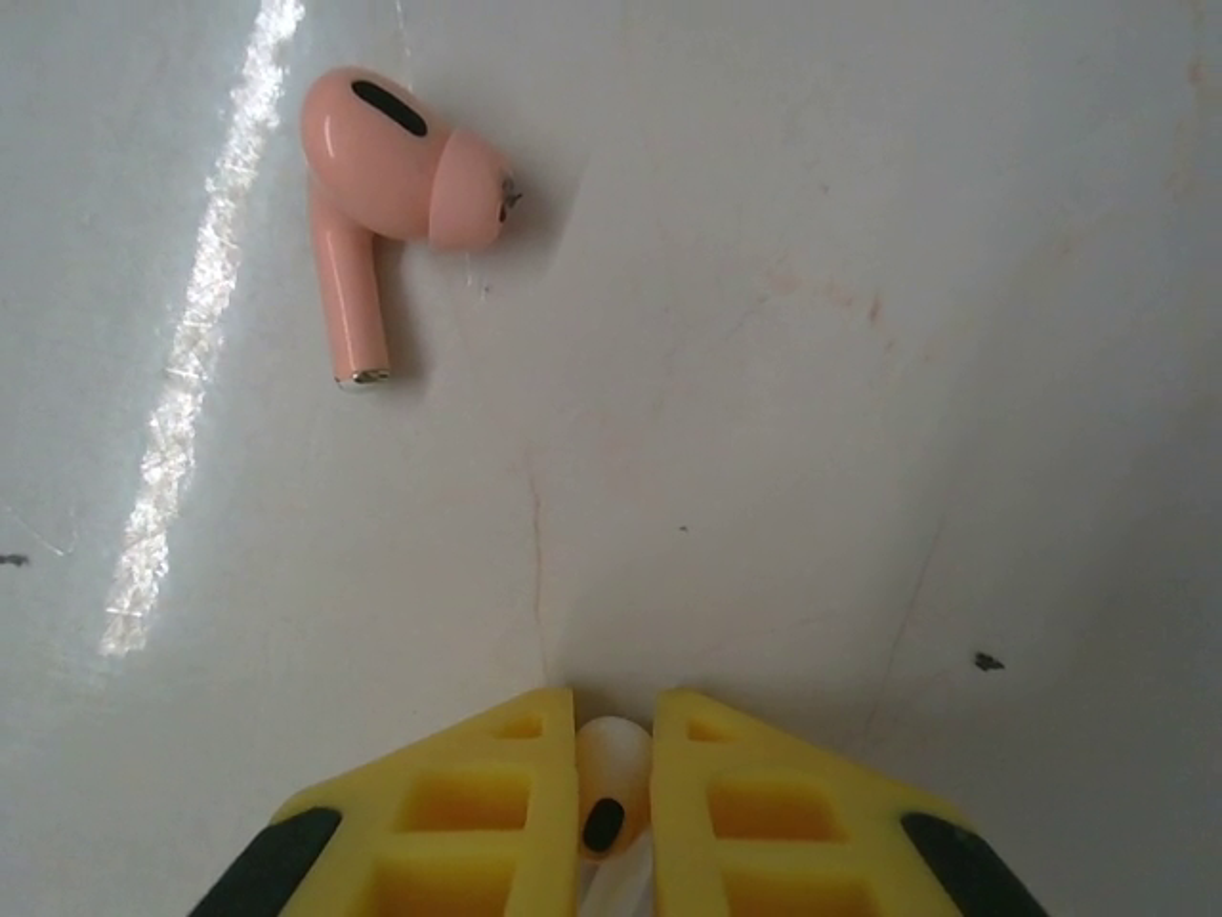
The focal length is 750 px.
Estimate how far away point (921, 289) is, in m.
0.086
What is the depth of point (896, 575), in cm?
9.1
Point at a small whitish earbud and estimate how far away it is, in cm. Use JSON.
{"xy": [613, 746], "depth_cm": 8.4}
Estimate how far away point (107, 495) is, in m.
0.092
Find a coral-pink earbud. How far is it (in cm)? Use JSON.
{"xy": [401, 176], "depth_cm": 7.6}
